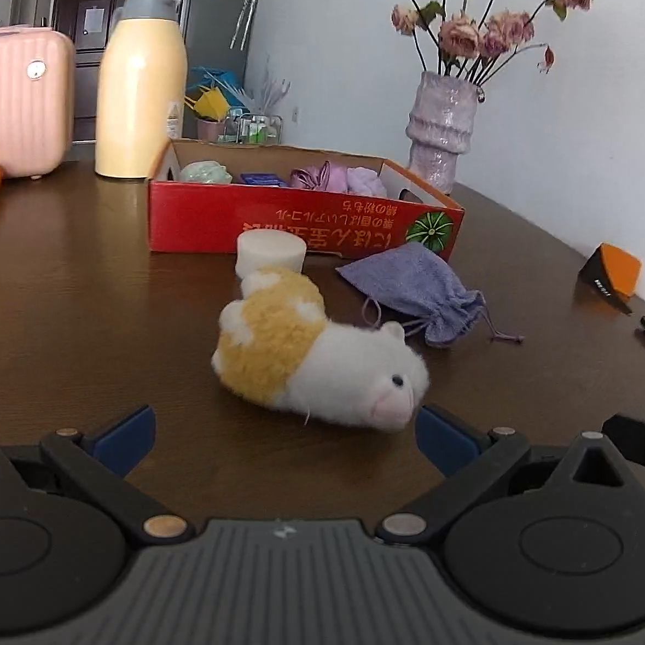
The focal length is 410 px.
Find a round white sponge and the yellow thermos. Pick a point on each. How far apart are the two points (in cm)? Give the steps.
Round white sponge: at (272, 254), depth ≈ 33.3 cm
Yellow thermos: at (139, 83), depth ≈ 49.4 cm
Gap across the image ≈ 34.0 cm
Depth gap = 49.4 − 33.3 = 16.1 cm
Straight-line distance = √(gap across the image² + depth gap²) = √(34.0² + 16.1²) = 37.6 cm
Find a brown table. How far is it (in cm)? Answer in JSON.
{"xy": [71, 324], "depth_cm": 26.5}
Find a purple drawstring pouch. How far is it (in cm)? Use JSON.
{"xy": [416, 294], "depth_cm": 32.0}
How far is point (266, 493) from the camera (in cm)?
18.2
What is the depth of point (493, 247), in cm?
54.6
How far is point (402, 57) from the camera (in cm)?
113.1
